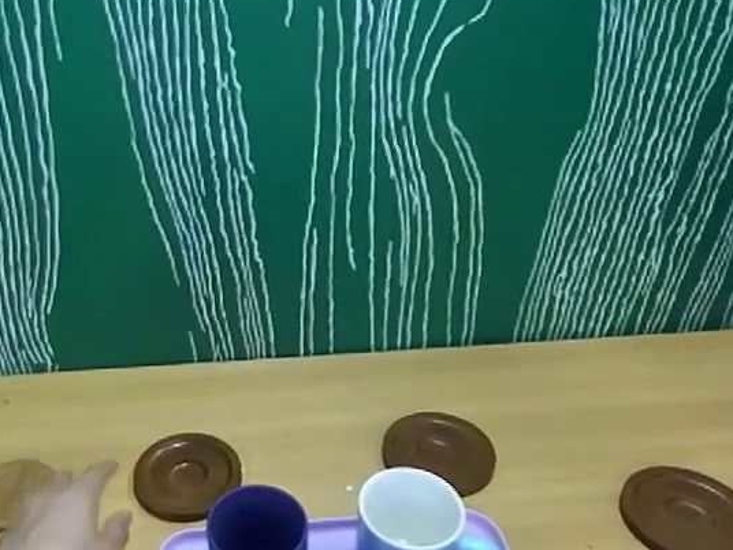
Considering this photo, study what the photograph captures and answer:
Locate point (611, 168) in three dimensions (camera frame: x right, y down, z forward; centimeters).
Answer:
(24.5, -10.8, 83.2)

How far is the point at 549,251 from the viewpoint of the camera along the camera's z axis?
0.878 m

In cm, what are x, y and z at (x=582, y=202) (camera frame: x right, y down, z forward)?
(22.2, -7.4, 84.7)

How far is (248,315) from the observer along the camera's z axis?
838 millimetres

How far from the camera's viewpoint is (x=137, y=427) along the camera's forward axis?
77.0 cm

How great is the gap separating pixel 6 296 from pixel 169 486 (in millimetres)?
295

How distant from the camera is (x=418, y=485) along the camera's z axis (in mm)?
582

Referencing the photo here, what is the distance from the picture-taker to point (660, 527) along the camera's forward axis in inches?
27.30

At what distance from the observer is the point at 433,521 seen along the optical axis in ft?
1.853

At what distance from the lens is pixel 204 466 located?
0.697 meters

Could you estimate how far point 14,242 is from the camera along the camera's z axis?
0.723 m

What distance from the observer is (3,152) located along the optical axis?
2.192 feet

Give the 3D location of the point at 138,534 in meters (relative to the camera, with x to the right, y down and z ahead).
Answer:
(-0.206, 0.239, 0.624)
